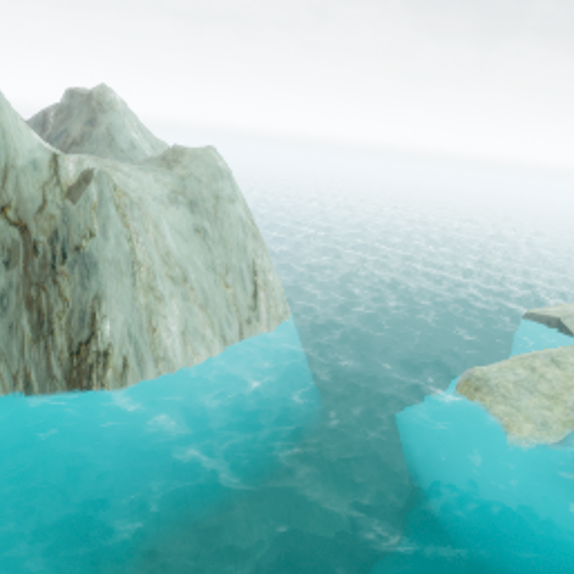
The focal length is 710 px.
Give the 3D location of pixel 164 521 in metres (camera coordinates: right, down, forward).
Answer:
(-3.57, 7.19, 21.96)

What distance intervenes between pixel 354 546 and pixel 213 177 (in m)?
15.1

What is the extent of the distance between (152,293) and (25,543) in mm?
8009

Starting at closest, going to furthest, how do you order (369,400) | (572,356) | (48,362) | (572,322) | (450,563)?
(450,563), (48,362), (572,356), (572,322), (369,400)

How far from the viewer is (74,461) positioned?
20938 mm

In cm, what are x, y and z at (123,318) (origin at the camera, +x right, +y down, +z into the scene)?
(-458, 107, 2222)

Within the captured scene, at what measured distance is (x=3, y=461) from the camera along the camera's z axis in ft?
67.0

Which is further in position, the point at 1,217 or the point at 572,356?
the point at 572,356

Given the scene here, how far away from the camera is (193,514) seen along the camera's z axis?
896 inches

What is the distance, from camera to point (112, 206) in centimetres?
2250

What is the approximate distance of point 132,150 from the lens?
37.0 metres

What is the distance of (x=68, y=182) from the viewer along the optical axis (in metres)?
22.2

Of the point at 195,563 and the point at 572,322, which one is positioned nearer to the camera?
the point at 195,563

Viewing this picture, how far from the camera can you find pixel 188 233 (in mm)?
26396

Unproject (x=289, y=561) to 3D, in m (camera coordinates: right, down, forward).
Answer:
(0.15, 9.64, 24.38)

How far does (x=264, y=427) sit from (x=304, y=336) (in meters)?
17.3

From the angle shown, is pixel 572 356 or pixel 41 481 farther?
pixel 572 356

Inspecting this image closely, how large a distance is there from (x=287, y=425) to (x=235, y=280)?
6.05m

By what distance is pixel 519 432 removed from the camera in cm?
1964

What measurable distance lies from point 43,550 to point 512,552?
1209 cm

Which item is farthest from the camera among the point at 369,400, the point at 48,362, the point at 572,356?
the point at 369,400

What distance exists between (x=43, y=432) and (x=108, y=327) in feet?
11.1

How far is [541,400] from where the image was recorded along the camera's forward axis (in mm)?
21911
